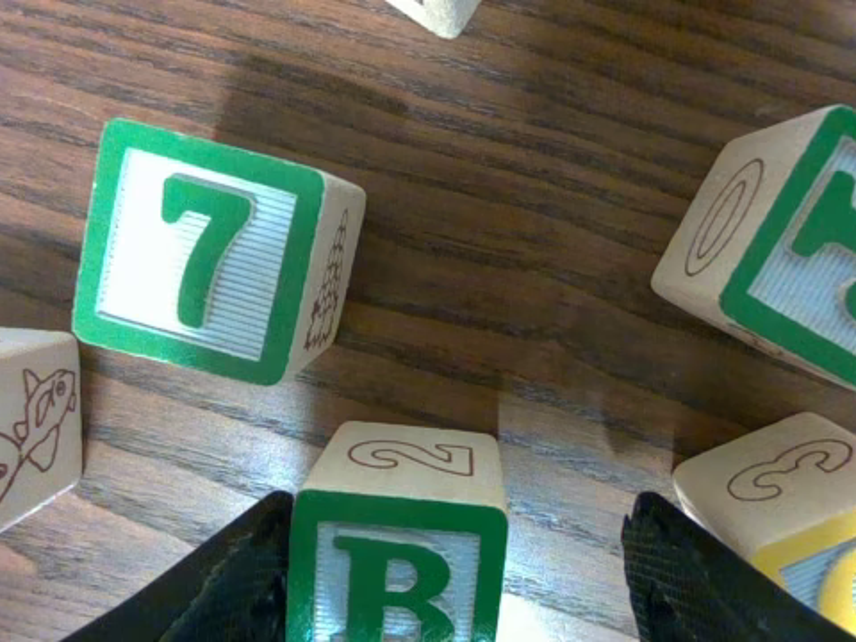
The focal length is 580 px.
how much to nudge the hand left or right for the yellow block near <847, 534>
Best guess: 5.5 cm right.
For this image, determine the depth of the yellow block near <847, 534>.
About 7.9 cm from the camera.
